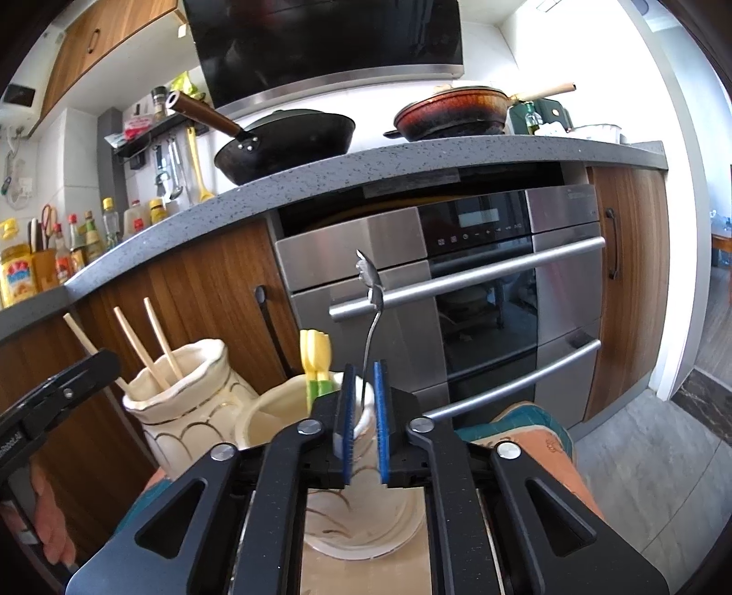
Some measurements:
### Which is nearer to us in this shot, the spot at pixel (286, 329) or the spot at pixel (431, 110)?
The spot at pixel (286, 329) is closer to the camera.

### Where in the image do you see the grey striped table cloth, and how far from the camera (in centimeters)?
I can't spot any grey striped table cloth.

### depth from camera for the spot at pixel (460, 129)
I'd say 55 cm.

